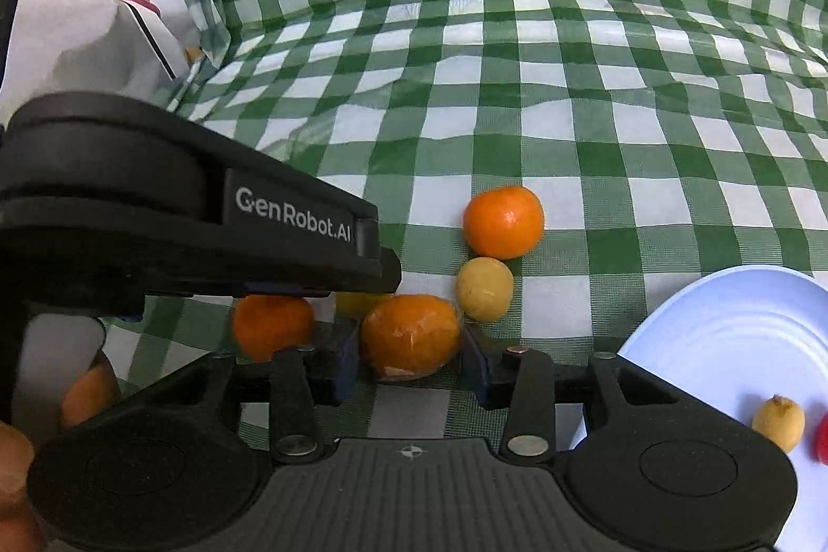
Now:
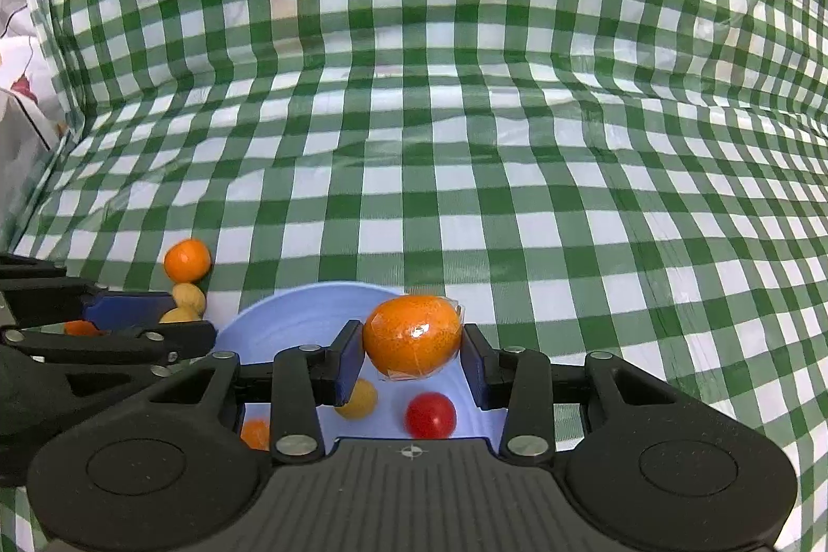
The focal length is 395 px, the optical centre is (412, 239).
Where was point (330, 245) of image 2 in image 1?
[699, 212]
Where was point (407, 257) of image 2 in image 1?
[778, 235]
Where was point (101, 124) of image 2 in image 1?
[251, 48]
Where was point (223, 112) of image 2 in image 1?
[457, 28]
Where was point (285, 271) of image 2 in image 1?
[652, 245]
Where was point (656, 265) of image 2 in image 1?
out of view
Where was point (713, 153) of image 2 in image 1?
out of view
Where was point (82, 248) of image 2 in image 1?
hidden
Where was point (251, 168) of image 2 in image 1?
[539, 98]
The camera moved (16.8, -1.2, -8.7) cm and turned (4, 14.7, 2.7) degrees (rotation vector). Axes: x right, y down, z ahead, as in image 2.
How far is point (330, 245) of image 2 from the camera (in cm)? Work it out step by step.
Match in image 1: (699, 212)
Lens distortion: too large to triangulate
Depth ≈ 29.3 cm
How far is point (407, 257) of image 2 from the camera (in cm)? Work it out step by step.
Match in image 1: (778, 235)
Lens distortion: too large to triangulate
Depth ≈ 28.6 cm
